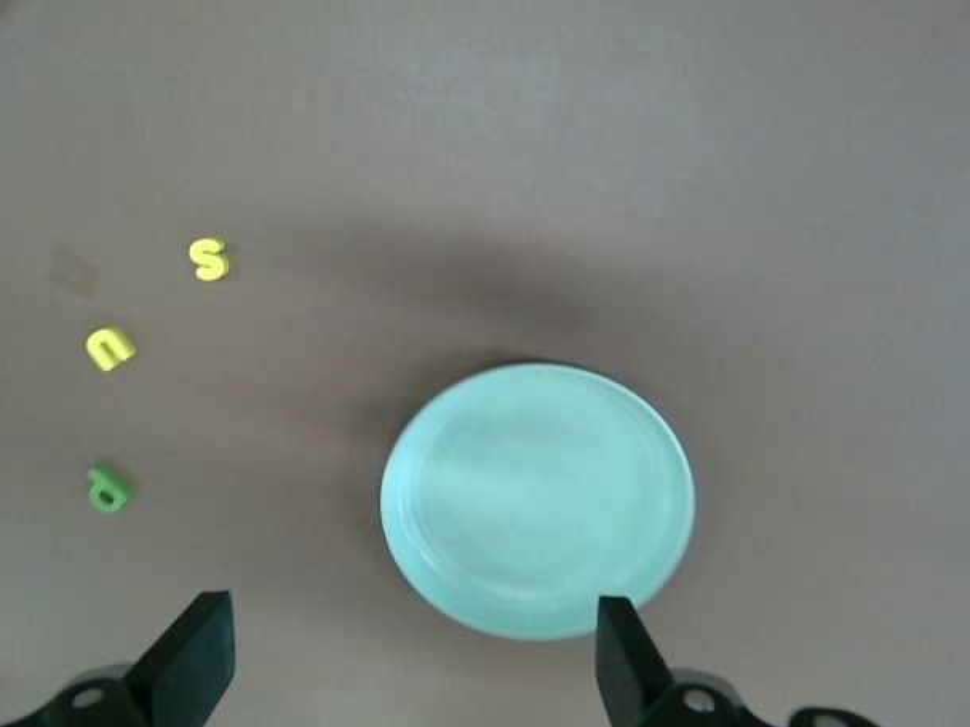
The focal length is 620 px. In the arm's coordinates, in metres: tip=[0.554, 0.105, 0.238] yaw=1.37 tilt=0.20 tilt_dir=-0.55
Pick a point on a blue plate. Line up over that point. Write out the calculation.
Blue plate: pixel (539, 486)
Spot straight below the gripper: (468, 363)
Error right in the picture ≈ 0.047 m
Error up in the picture ≈ -0.084 m
Picture right, in the arm's axes = (cos(yaw), sin(yaw)) = (cos(1.37), sin(1.37)) = (0.199, 0.980)
Picture up, in the arm's axes = (-sin(yaw), cos(yaw)) = (-0.980, 0.199)
Move = error right × picture right + error up × picture up = 0.047 × (0.199, 0.980) + (-0.084) × (-0.980, 0.199) = (0.092, 0.029) m
Target = tip + move = (0.554, 0.105) + (0.092, 0.029) = (0.646, 0.134) m
Length of the move = √(0.092² + 0.029²) = 0.096 m
Lined up to begin with (within 0.02 m)? 0.096 ≥ 0.02, so no
